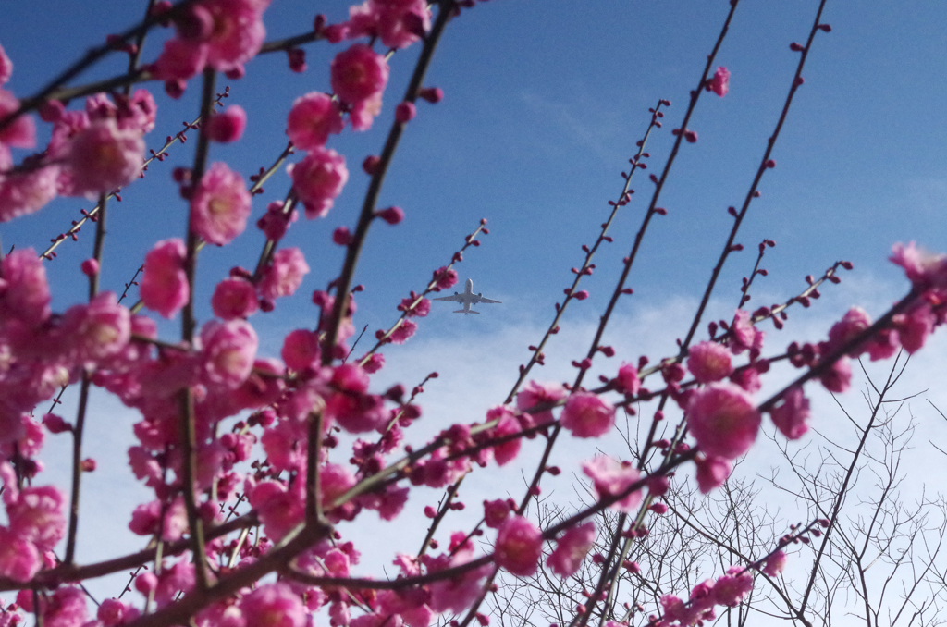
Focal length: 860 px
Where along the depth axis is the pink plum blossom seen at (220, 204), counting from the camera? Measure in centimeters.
Maybe 25.6 cm.
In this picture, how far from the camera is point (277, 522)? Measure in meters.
The camera is 0.282 m from point (277, 522).
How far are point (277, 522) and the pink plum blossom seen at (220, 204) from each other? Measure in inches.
Estimated: 4.1 in.
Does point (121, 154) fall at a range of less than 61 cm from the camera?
yes
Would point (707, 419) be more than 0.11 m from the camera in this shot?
yes
